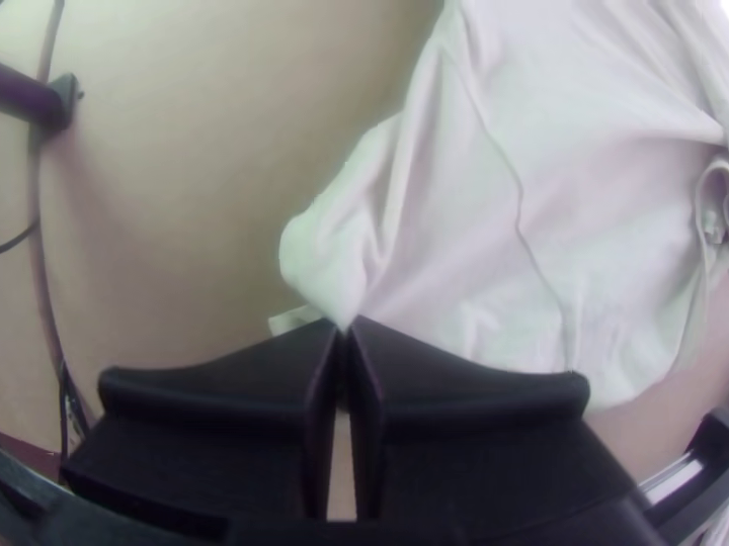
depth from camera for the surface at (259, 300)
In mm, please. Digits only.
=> 159
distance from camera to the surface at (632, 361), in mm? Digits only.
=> 153
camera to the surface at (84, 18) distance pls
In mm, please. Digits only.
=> 142
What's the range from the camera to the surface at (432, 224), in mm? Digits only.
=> 138
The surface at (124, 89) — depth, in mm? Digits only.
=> 149
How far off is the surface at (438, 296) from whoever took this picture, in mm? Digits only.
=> 145
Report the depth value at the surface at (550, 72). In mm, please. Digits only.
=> 143
